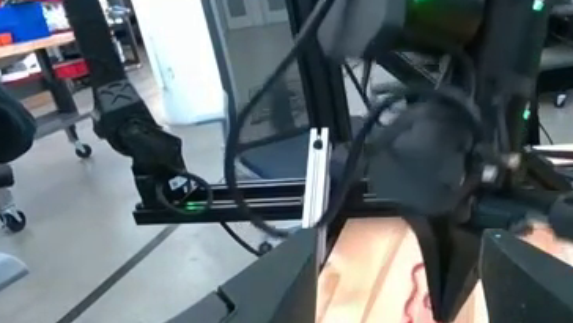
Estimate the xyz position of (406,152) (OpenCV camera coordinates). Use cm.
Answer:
(5.8, -0.5, 24.2)

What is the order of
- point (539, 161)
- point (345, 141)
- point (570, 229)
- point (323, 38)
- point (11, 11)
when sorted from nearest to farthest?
point (570, 229) < point (323, 38) < point (539, 161) < point (345, 141) < point (11, 11)

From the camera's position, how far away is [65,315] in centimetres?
217.0

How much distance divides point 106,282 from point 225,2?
133.6cm

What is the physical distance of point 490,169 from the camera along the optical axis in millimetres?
243

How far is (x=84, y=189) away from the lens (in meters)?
3.645

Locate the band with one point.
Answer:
(416, 301)

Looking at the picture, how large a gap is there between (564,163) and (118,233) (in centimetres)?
257.9

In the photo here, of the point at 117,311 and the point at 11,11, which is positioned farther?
the point at 11,11

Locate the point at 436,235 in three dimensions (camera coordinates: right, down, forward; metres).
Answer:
(0.089, 0.044, 0.294)

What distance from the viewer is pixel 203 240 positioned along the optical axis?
2551 millimetres

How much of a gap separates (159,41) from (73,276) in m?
2.033

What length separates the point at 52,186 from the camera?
3.811m

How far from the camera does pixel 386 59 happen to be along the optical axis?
9.60 inches

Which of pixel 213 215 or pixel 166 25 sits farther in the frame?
pixel 166 25

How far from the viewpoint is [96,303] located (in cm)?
220.9

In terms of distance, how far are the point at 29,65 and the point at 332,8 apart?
13.676 ft

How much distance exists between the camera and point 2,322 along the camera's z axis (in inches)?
88.20
